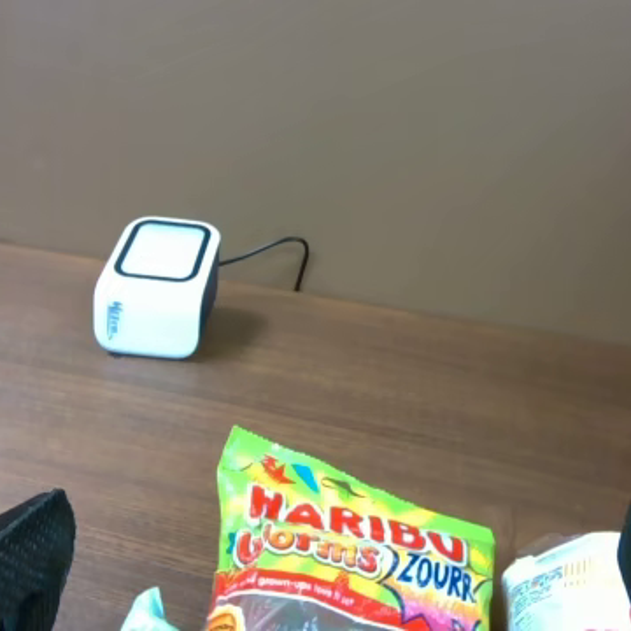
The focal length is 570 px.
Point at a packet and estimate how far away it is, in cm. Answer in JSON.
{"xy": [342, 560], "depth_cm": 23.9}
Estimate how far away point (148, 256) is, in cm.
50.6
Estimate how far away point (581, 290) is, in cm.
60.4
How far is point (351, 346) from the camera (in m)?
0.550
